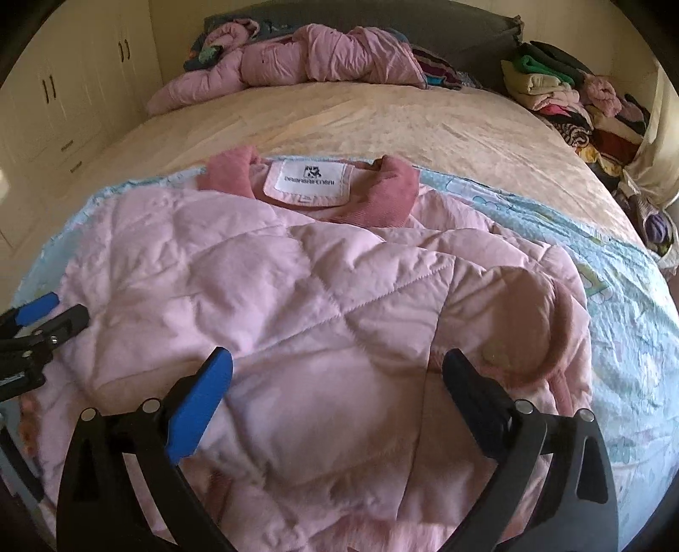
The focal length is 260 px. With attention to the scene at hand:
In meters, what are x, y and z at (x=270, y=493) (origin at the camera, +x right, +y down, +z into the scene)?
(-0.026, 0.083, 0.073)

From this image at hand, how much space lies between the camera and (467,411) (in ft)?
0.249

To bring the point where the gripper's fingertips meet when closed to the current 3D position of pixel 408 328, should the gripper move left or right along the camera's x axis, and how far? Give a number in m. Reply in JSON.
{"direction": "right", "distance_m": 0.032}

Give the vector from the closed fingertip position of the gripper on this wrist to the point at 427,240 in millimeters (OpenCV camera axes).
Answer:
(59, -62, 36)

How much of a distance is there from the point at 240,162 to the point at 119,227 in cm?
14.5

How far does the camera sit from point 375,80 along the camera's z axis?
78.9cm

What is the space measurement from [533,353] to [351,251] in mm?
108

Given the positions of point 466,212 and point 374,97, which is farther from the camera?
point 374,97

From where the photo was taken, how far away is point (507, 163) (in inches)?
14.88

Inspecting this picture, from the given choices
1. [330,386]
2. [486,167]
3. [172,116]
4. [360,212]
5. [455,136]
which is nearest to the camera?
[330,386]

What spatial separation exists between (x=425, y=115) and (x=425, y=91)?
364mm

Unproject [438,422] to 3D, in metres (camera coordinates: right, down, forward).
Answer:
(0.039, 0.056, 0.085)

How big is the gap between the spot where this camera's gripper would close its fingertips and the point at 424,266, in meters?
0.063

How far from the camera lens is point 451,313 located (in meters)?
0.122

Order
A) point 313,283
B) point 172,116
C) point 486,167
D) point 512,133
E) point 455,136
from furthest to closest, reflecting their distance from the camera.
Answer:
1. point 172,116
2. point 512,133
3. point 455,136
4. point 486,167
5. point 313,283

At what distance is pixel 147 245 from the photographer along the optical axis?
14.7cm

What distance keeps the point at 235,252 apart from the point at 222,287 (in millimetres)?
23

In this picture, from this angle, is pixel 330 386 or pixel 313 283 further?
pixel 313 283

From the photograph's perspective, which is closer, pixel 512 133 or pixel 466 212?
pixel 466 212

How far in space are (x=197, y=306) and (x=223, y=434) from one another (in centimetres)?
6.5

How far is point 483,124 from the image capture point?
524 mm

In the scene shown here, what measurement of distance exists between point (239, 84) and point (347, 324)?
4.161 ft

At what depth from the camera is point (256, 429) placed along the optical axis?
3.34 inches

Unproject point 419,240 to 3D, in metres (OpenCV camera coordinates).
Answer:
(0.054, -0.025, 0.165)

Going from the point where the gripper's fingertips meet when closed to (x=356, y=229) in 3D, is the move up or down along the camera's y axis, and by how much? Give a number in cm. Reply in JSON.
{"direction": "up", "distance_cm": 6.5}

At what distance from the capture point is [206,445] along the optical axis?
0.079m

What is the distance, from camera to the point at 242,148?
26.9 cm
